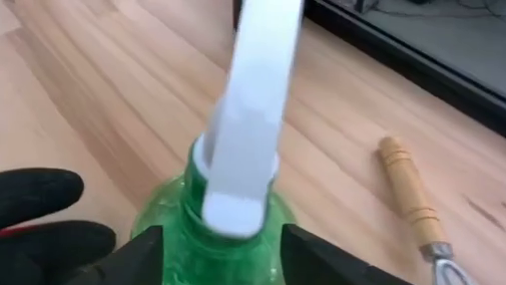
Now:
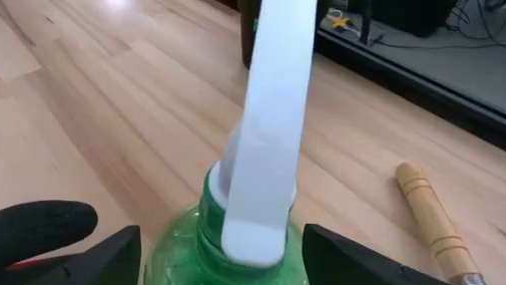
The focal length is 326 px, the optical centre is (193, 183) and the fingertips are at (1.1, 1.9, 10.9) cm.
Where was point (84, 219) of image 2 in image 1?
[71, 187]
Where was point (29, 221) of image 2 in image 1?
[16, 189]
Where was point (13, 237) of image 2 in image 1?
[0, 205]
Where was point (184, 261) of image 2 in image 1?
[169, 229]
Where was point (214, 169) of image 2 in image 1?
[199, 141]
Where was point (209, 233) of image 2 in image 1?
[193, 203]
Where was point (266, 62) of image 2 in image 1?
[253, 32]
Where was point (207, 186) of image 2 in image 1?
[192, 157]
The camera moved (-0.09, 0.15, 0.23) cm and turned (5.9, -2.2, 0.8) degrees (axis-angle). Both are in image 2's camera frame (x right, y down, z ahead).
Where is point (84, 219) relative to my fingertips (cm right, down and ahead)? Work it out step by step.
Same point in image 1: (71, 187)
Lens distortion: small
With the camera's turn undone = (71, 187) rotated by (-5.9, 2.2, -0.8) degrees = (85, 222)
Shift in y = 222 − 219 = 3 px, too small to triangulate
Depth ≈ 17.9 cm
Right of the camera = (x − centre x) × depth / focal length = (84 − 193) × 17.9 / 326 = -6.0 cm
Down from the camera = (y − centre y) × depth / focal length = (219 − 183) × 17.9 / 326 = 2.0 cm
From the fingertips = (right, down, depth) − fingertips = (-6.0, 2.0, 17.9) − (1.1, 1.9, 10.9) = (-7.1, 0.1, 7.0) cm
Would closing now pinch that exact spot? no
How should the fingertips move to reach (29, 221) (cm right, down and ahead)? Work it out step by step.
Same point in image 1: (16, 189)
Lens distortion: small
With the camera's turn undone = (16, 189) rotated by (-5.9, 2.2, -0.8) degrees = (31, 225)
Shift in y = 225 − 221 = 4 px, too small to triangulate
Depth ≈ 17.5 cm
Right of the camera = (x − centre x) × depth / focal length = (29 − 193) × 17.5 / 326 = -8.8 cm
Down from the camera = (y − centre y) × depth / focal length = (221 − 183) × 17.5 / 326 = 2.0 cm
From the fingertips = (right, down, depth) − fingertips = (-8.8, 2.0, 17.5) − (1.1, 1.9, 10.9) = (-9.9, 0.1, 6.6) cm
Would closing now pinch that exact spot? no
